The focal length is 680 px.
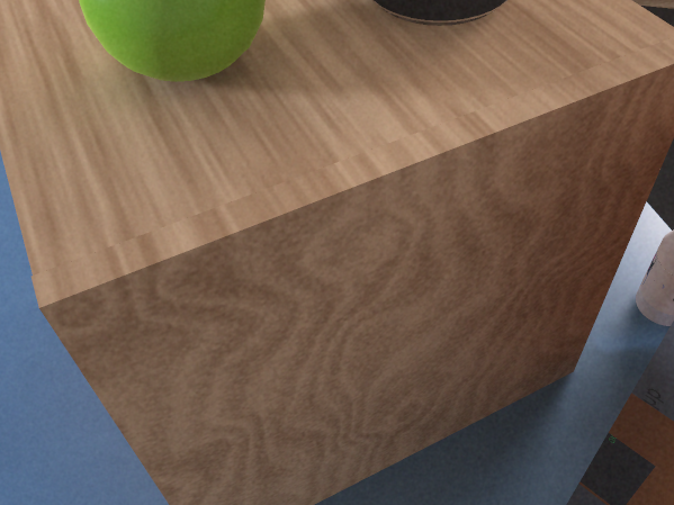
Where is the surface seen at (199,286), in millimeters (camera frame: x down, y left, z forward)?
(13, 51, 253)

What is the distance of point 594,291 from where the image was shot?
0.43m

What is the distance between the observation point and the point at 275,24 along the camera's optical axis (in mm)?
331

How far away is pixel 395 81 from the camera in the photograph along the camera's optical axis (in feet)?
0.97

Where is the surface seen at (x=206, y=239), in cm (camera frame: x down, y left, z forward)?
(-0.5, 4.6, 24.1)

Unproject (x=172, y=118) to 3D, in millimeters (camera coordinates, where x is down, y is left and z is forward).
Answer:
(-57, 69, 287)

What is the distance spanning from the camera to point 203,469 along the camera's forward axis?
0.35 metres

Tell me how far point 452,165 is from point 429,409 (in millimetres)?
213

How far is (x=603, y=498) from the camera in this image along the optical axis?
1.157 feet

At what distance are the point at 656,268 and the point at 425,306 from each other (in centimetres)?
26.0

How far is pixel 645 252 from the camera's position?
1.917ft

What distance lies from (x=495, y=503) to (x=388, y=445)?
0.08 metres

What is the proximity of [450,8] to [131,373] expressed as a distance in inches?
8.42

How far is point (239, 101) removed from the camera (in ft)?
0.96

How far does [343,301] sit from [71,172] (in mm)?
126

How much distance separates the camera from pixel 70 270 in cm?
23.4

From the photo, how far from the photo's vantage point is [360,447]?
426mm

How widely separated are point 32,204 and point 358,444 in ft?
0.82
